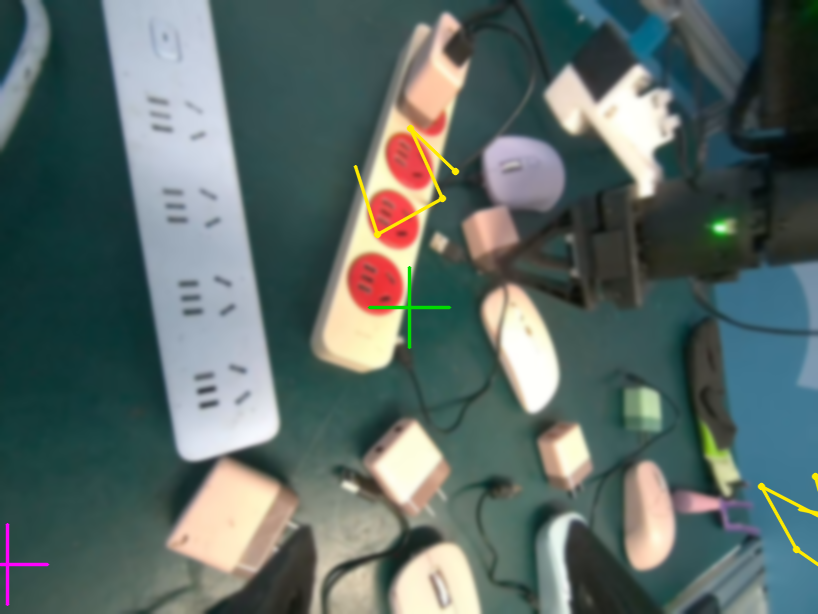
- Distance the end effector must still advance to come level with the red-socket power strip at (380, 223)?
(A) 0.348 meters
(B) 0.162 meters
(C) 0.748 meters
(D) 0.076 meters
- (B)
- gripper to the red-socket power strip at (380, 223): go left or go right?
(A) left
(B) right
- (A)
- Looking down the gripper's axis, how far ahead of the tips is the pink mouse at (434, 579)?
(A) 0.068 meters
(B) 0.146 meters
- (A)
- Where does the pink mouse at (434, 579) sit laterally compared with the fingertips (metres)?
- 0.003 meters to the left.
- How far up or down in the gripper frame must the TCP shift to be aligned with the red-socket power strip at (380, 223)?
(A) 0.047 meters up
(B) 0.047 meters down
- (A)
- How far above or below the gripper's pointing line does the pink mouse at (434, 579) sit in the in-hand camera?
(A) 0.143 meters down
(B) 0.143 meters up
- (A)
